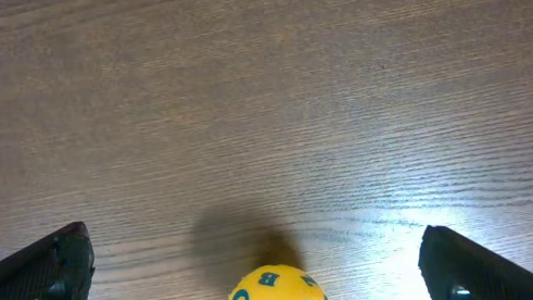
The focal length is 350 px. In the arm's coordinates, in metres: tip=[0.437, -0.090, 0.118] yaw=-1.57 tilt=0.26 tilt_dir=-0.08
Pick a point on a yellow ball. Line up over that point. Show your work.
Yellow ball: at (277, 288)
Where the gripper would land: (257, 134)
Offset right in the image ≈ 0.011 m
Offset up in the image ≈ -0.077 m
Image right, in the arm's axes = (cos(yaw), sin(yaw)) = (cos(-1.57), sin(-1.57)) = (0.001, -1.000)
Image up, in the arm's axes = (-sin(yaw), cos(yaw)) = (1.000, 0.001)
Move = offset right * image right + offset up * image up = 0.011 * (0.001, -1.000) + (-0.077) * (1.000, 0.001) = (-0.077, -0.011) m
Target = tip + move = (0.437, -0.090) + (-0.077, -0.011) = (0.360, -0.101) m
Distance to move = sqrt((-0.077)^2 + (-0.011)^2) = 0.078 m
Already lined up (within 0.02 m)? 0.078 >= 0.02, so no
